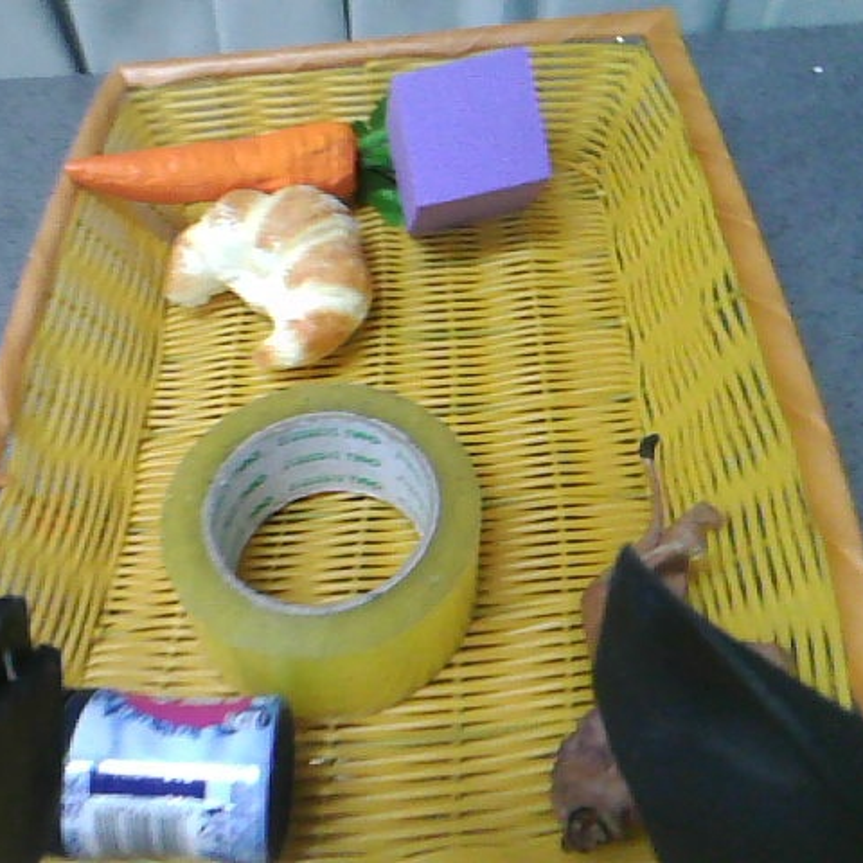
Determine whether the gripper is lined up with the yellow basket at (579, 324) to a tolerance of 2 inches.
Nope.
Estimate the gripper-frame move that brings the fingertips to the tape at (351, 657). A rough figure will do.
Right 0.01 metres / down 0.09 metres / forward 0.13 metres.
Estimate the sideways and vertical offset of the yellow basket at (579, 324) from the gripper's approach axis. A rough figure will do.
Right 0.12 metres / down 0.03 metres.
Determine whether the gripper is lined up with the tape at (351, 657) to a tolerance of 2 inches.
Nope.
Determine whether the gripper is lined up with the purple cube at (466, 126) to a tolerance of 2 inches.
Nope.
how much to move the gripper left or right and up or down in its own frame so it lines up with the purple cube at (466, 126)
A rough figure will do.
Right 0.07 metres / up 0.05 metres.
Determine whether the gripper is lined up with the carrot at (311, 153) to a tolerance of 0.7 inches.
Nope.
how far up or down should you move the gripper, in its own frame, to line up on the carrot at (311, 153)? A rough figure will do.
Up 0.04 metres.
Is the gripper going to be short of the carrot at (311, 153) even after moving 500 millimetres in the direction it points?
Nope.
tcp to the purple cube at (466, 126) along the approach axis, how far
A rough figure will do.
0.31 metres.
